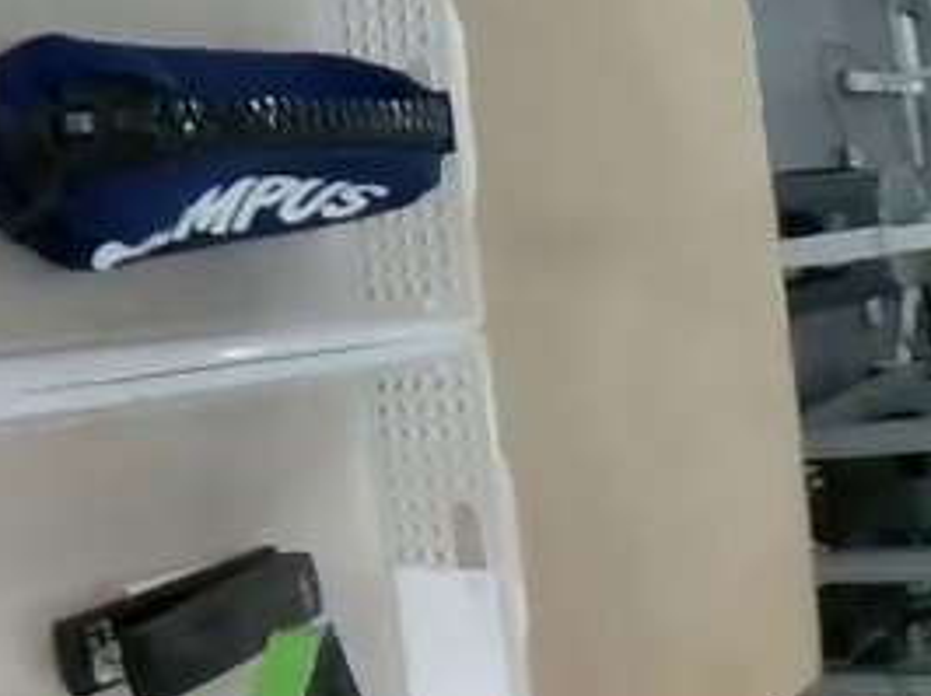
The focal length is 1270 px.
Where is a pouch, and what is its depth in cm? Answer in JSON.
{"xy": [218, 152], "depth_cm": 43.0}
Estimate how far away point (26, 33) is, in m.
0.463
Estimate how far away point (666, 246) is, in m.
0.880
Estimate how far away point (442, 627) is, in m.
0.594
